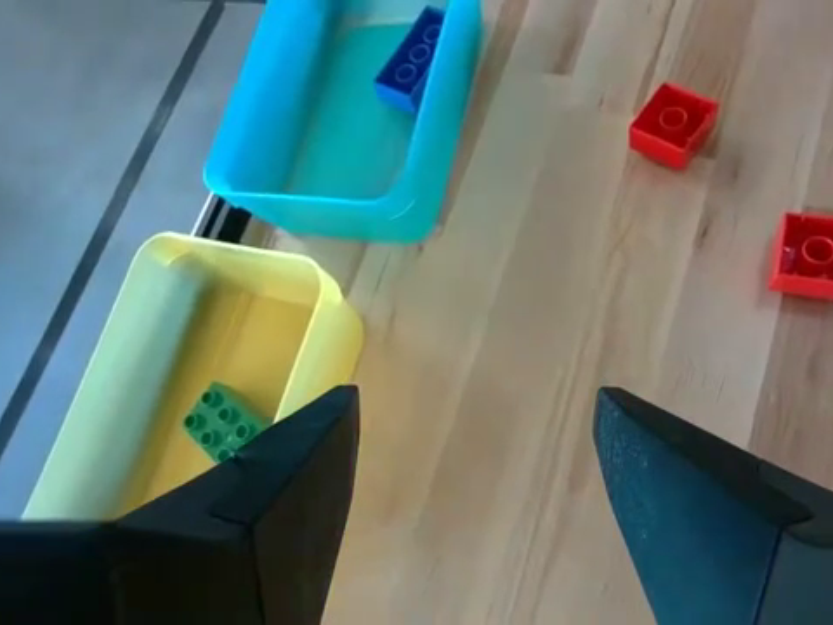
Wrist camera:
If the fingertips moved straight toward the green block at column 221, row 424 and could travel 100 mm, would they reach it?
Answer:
no
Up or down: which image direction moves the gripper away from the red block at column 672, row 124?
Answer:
down
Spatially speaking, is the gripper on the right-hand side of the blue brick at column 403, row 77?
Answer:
yes
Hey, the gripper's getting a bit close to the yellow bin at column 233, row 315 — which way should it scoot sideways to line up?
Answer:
left
